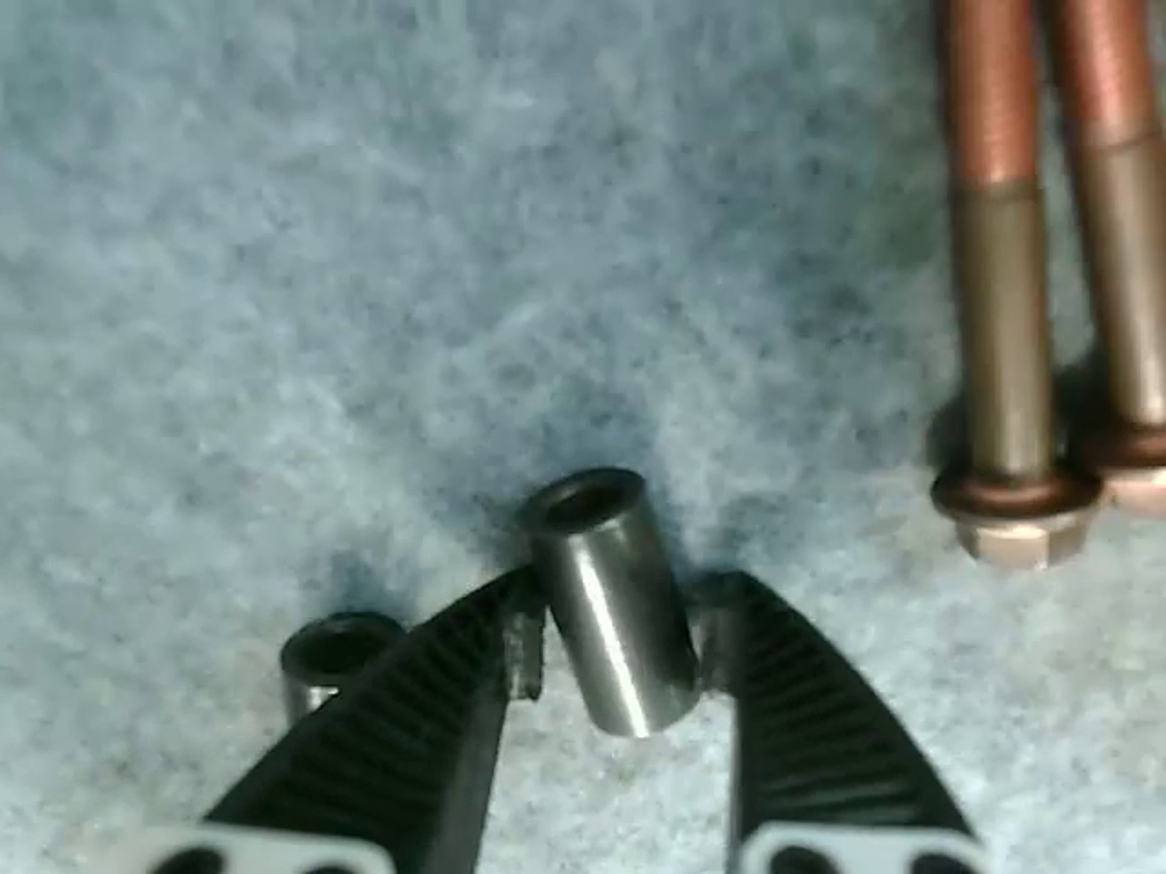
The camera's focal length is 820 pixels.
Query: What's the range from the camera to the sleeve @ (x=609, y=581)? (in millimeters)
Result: The depth is 102 millimeters.
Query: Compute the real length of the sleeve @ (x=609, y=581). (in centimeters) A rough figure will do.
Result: 4 centimeters, roughly.
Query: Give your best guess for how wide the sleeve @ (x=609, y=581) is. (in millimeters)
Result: Close to 17 millimeters.
